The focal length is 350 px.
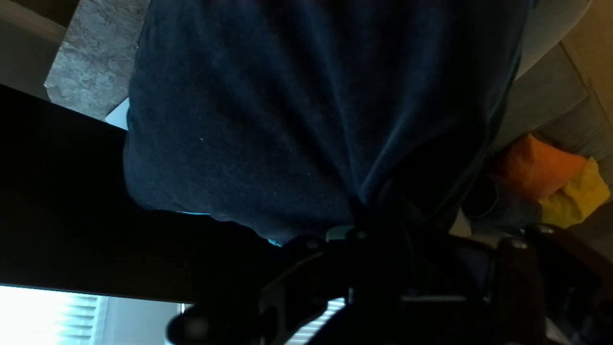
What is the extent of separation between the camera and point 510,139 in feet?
4.73

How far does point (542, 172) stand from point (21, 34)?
6.221ft

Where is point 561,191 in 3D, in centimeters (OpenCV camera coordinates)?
(124.3, 8.2, 172.8)

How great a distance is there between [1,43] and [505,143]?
1.74 m

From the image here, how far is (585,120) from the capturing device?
1446 mm

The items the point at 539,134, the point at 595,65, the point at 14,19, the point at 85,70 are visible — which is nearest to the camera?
the point at 85,70

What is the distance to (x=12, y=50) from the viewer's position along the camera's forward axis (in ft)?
3.15

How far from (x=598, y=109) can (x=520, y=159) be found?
0.36 metres

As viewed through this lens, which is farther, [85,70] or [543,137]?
[543,137]

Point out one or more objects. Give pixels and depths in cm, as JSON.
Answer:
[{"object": "orange cushion", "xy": [540, 165], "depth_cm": 144.4}]

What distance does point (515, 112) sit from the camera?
1310 mm

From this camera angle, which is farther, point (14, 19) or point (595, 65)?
point (595, 65)

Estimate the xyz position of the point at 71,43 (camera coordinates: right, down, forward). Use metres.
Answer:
(-0.440, -0.243, 0.654)

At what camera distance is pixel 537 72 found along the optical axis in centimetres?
116.4

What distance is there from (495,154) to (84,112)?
1.51m

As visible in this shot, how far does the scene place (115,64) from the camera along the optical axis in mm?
696

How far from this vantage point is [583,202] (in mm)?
1746

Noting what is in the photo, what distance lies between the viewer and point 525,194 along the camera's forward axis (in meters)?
1.49
